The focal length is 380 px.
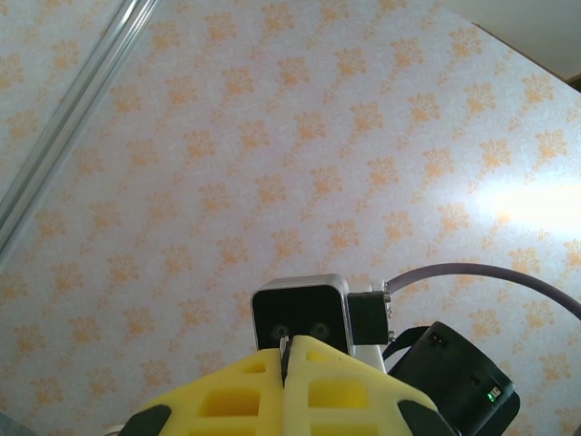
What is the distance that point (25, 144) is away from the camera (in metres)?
0.56

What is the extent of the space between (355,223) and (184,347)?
35.7 centimetres

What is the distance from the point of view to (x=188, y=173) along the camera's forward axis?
2.047ft

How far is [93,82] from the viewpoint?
0.59 meters

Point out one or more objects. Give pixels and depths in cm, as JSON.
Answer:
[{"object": "metal corner rail", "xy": [53, 142], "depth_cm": 58.7}, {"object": "patterned wall", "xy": [267, 132], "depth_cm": 62.6}]

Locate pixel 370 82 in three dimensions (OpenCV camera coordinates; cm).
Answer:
(13.2, -22.4, 62.4)

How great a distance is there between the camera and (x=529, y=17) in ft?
4.91

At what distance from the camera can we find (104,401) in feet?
2.05

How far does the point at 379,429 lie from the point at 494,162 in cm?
67.2

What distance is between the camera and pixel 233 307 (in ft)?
2.07

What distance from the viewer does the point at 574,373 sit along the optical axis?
25.55 inches

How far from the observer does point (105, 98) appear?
61.5 centimetres

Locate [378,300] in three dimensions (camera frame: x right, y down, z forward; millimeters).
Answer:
(39, 36, 166)

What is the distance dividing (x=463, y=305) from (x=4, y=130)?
29.79 inches

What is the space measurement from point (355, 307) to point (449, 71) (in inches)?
23.01
